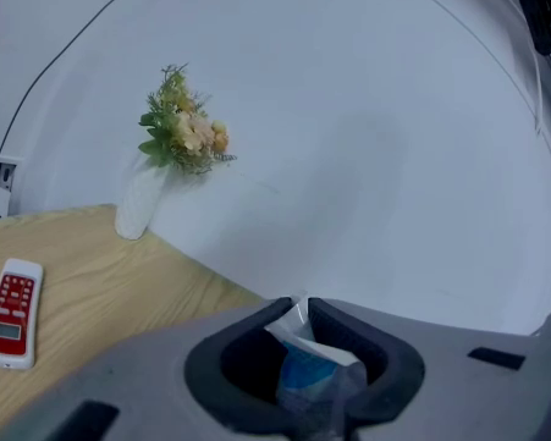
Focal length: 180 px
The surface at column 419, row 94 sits 14.3 in from the camera.
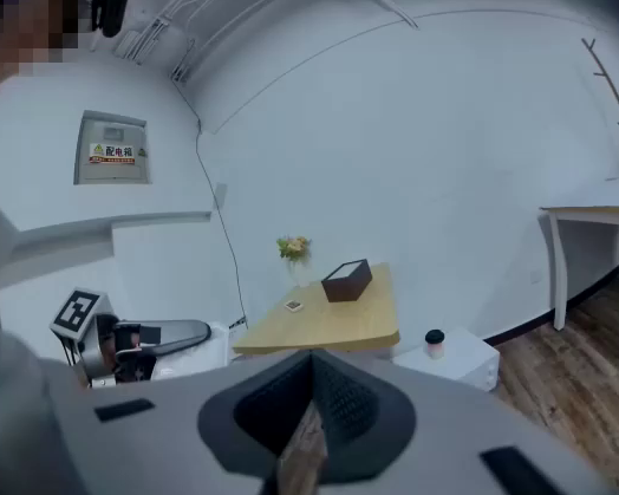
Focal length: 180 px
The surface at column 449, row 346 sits 26.6 in from the camera.
